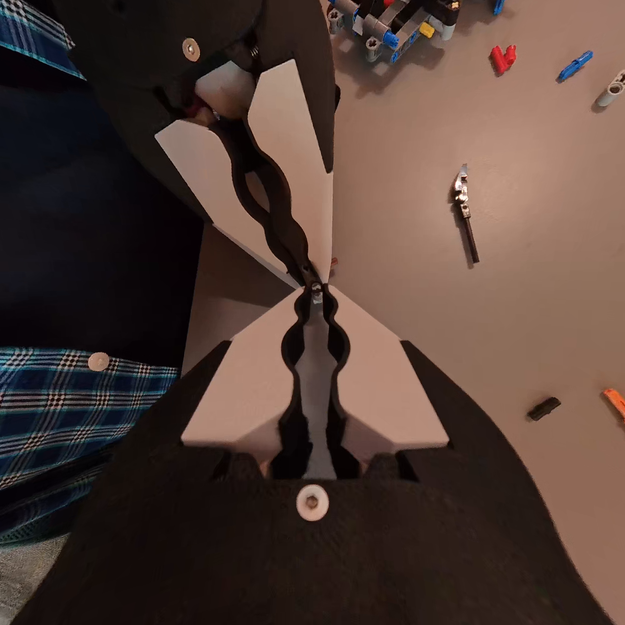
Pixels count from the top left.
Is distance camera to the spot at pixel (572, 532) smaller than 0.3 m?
yep

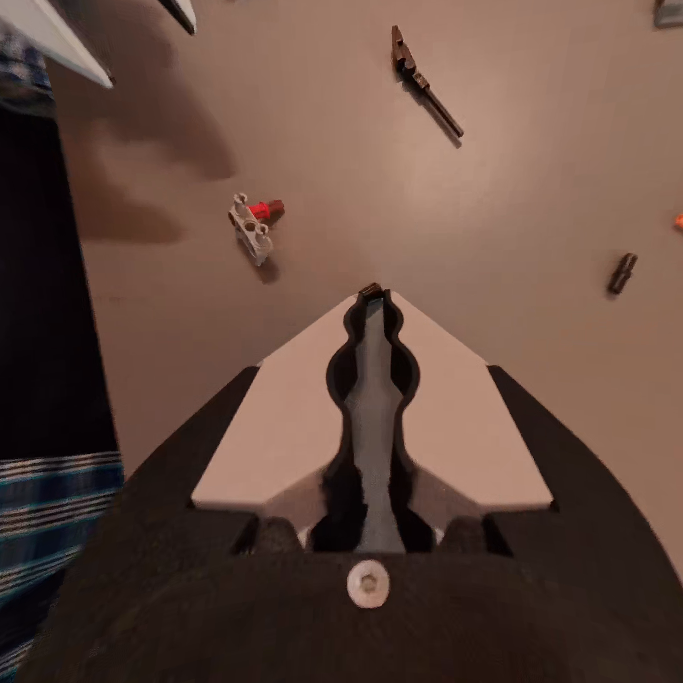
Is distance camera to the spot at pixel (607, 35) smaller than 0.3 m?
yep

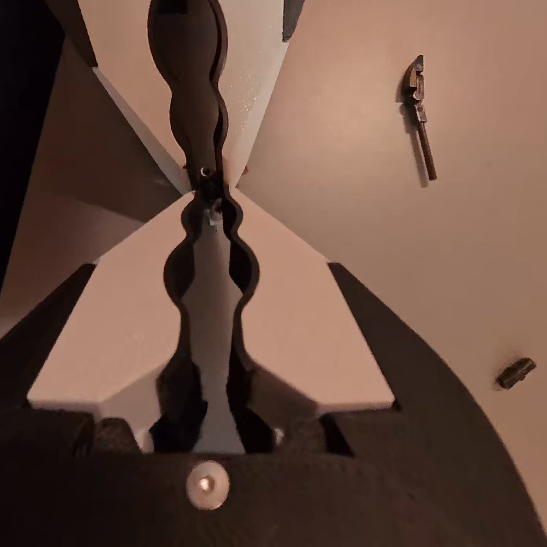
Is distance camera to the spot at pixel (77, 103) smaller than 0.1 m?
nope

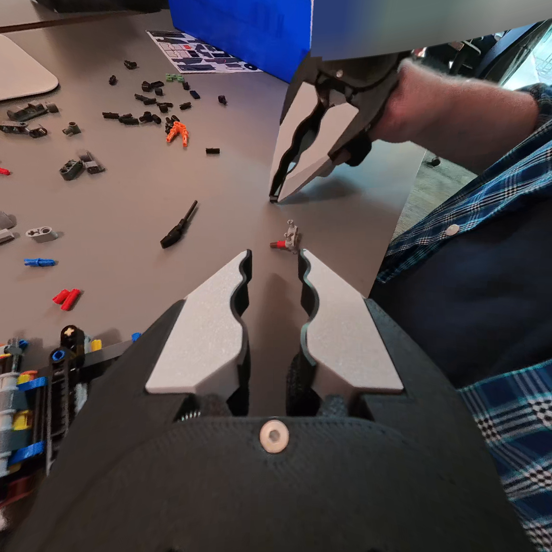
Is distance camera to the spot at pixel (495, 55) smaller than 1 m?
nope

